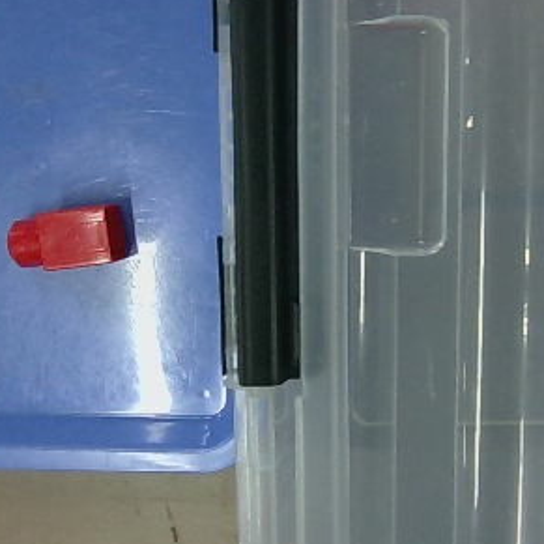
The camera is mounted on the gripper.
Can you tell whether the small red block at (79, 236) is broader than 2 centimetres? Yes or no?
yes

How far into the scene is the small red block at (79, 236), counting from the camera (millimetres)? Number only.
459

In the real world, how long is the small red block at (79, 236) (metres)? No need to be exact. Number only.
0.06

